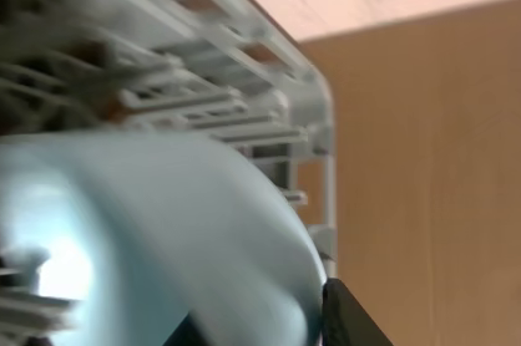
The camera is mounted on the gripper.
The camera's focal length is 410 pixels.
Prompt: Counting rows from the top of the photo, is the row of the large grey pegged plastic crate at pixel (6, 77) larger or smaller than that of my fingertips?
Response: Smaller.

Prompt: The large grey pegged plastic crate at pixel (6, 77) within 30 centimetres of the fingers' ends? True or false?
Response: True.

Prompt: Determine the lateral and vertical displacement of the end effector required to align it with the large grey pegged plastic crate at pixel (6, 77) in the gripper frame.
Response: 12.6 centimetres left, then 3.0 centimetres up.

